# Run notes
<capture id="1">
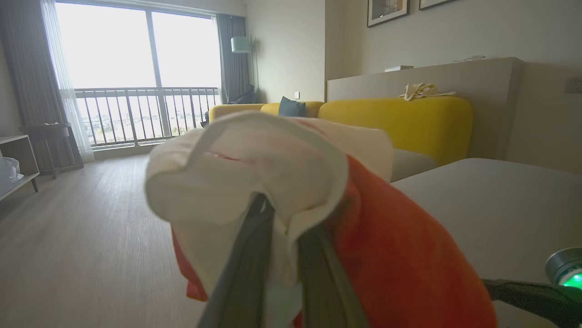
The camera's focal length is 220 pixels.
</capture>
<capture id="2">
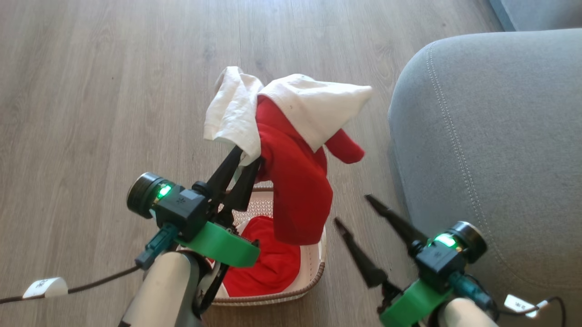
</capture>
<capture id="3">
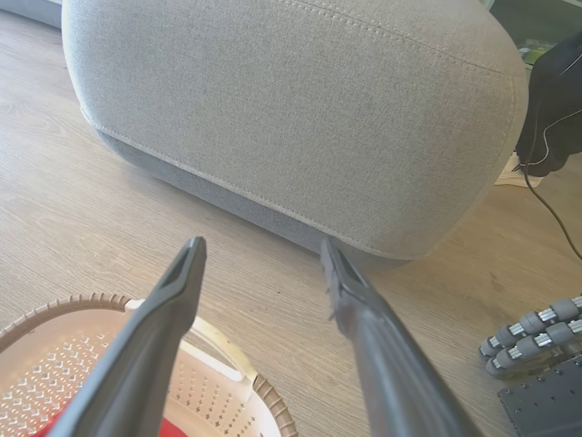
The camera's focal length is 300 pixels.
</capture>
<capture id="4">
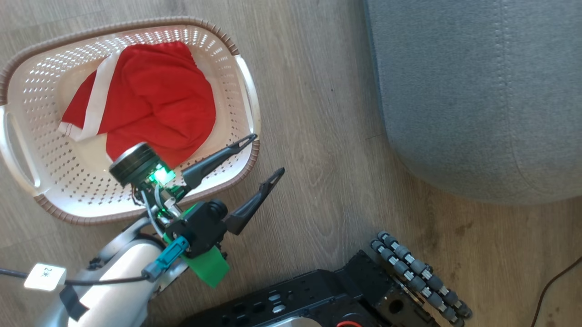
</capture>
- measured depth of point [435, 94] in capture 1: 1.38 meters
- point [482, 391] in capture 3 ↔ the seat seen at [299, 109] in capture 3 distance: 0.45 meters
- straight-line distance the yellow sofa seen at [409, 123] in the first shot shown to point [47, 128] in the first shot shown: 3.29 meters
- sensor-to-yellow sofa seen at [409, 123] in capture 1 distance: 1.34 meters
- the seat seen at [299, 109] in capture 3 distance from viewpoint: 0.30 meters
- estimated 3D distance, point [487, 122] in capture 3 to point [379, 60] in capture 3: 0.11 meters
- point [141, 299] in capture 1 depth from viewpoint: 0.78 meters
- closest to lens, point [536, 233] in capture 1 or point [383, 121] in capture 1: Point [536, 233] in capture 1
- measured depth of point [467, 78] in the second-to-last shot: 0.26 meters
